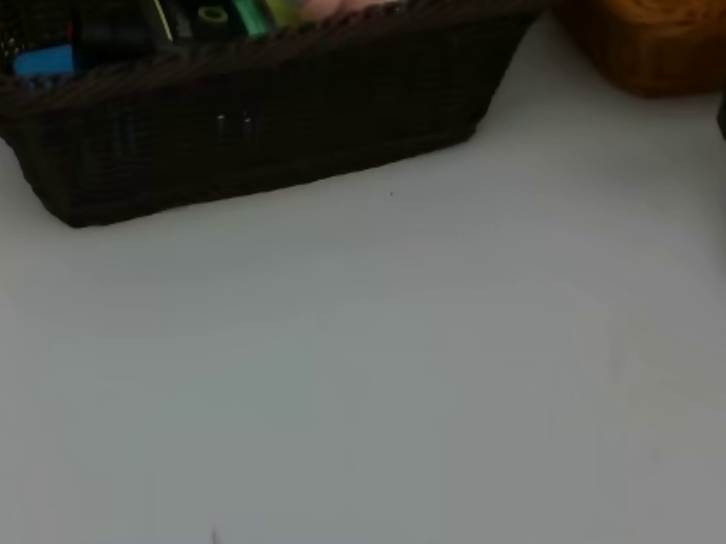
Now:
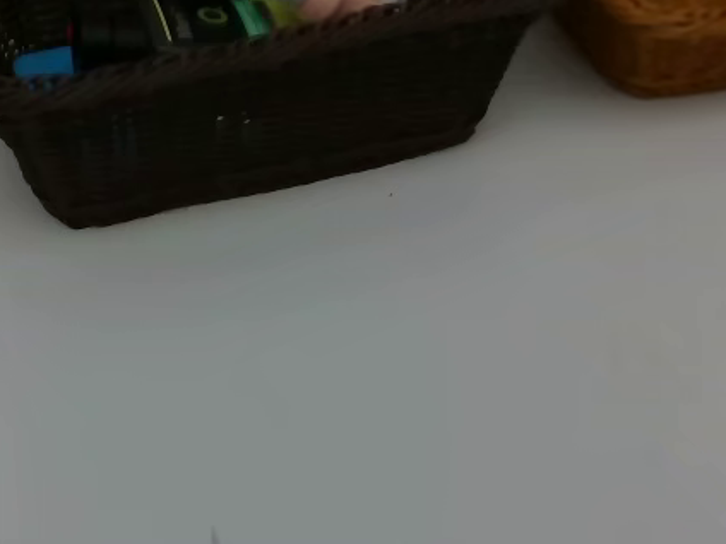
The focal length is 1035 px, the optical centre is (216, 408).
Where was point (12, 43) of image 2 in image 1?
[13, 42]
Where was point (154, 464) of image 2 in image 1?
[154, 464]
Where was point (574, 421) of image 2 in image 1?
[575, 421]
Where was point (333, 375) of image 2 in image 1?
[333, 375]
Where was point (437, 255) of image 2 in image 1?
[438, 255]
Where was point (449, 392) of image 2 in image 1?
[450, 392]
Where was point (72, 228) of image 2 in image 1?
[72, 226]
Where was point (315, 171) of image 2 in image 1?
[316, 170]
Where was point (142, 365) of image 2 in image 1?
[143, 364]
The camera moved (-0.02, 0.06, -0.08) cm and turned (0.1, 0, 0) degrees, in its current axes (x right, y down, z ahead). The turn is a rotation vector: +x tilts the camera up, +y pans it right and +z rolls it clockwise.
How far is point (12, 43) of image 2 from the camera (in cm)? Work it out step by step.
In image 1: (13, 42)
Lens distortion: small
Without the rotation = (13, 42) rotated by (-0.1, 0, 0) degrees = (13, 44)
Shift in x = 13 − 12 = 1 px, too small to triangulate
Depth ≈ 57.2 cm
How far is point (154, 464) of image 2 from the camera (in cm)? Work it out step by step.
In image 1: (154, 464)
Lens distortion: small
Without the rotation = (154, 464) rotated by (-0.1, 0, 0) degrees = (154, 466)
Shift in y = 466 − 464 = 2 px, too small to triangulate
Depth ≈ 42.6 cm
